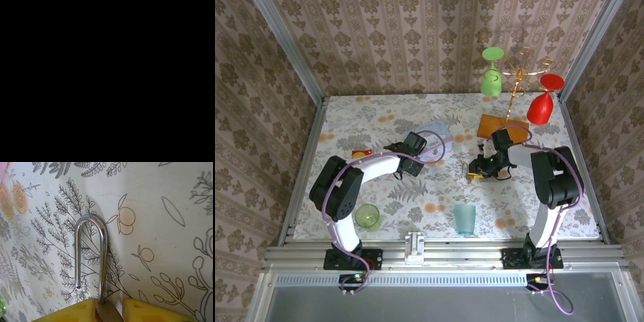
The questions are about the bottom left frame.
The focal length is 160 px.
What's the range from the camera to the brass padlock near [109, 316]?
88 millimeters
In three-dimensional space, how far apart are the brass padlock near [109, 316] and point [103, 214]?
57 millimeters
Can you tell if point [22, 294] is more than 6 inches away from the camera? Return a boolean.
true
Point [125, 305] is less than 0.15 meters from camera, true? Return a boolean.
true
